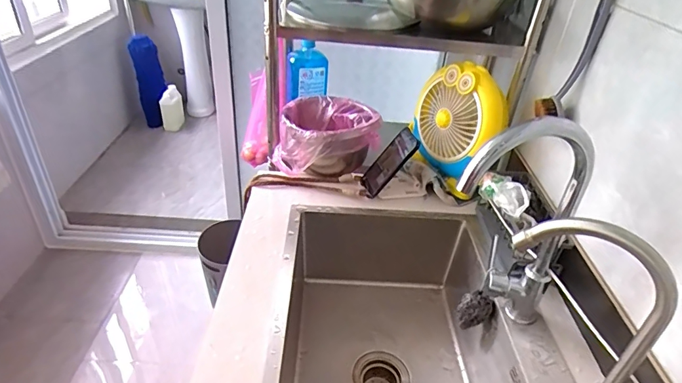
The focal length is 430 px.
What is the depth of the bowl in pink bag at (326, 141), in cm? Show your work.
Endpoints: (279, 136), (379, 136)
True size ≈ 24.4 cm
Size in pixels = 379 − 279 = 100 px
Distance from the camera = focal length × true size / size in pixels = 430 × 24.4 / 100 = 104.9 cm
